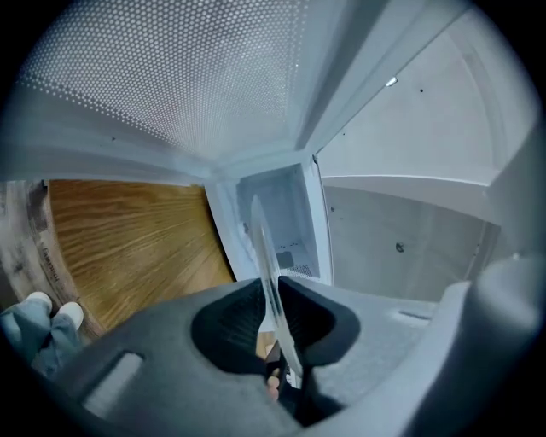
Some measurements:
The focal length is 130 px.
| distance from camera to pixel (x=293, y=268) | 36.6 centimetres |
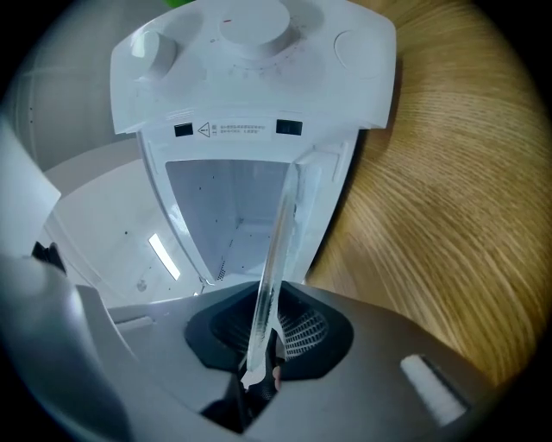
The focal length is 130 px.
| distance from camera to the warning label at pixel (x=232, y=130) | 10.2 centimetres |
